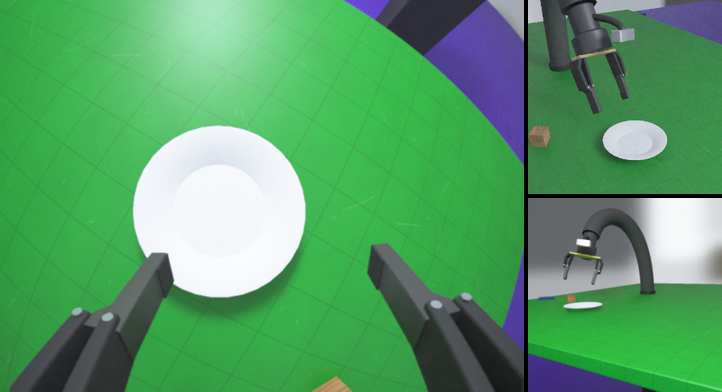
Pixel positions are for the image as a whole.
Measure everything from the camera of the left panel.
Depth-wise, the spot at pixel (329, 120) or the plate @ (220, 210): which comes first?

the plate @ (220, 210)

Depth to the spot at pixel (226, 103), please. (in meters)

0.257 meters

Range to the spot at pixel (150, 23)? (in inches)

10.2 inches

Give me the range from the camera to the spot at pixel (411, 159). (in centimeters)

28.9 centimeters

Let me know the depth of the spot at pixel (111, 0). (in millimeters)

255 millimeters

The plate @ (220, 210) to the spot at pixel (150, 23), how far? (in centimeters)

24.3 centimeters

